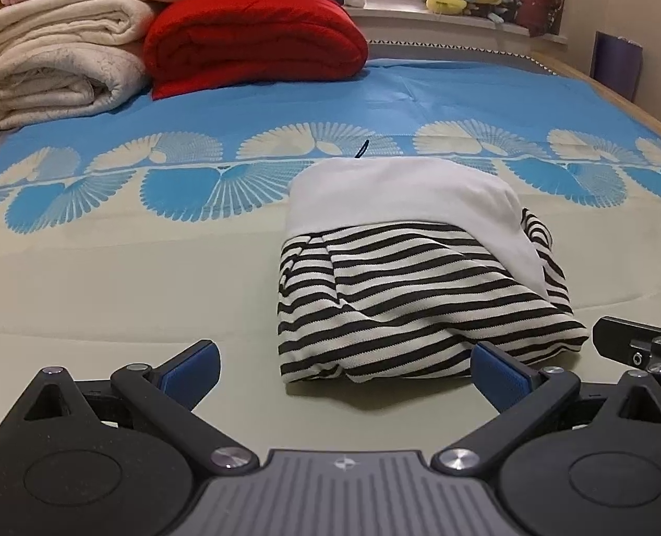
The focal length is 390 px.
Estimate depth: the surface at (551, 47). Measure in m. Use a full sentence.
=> From the lens, the surface at (551, 47) is about 1.266m away.
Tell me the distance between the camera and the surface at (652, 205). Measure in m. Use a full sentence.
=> The surface at (652, 205) sits 0.512m from the camera.
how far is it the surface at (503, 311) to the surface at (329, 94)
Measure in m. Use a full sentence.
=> The direct distance between the surface at (503, 311) and the surface at (329, 94) works out to 0.734m.
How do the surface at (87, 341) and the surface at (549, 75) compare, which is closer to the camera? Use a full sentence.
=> The nearer to the camera, of the surface at (87, 341) and the surface at (549, 75), is the surface at (87, 341).
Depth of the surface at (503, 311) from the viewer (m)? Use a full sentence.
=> The z-distance from the camera to the surface at (503, 311) is 0.293m.
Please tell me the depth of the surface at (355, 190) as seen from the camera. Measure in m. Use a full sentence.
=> From the lens, the surface at (355, 190) is about 0.391m away.
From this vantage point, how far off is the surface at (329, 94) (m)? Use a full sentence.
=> The depth of the surface at (329, 94) is 0.856m.
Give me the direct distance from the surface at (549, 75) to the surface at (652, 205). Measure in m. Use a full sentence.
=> As the crow flies, the surface at (549, 75) to the surface at (652, 205) is 0.835m.
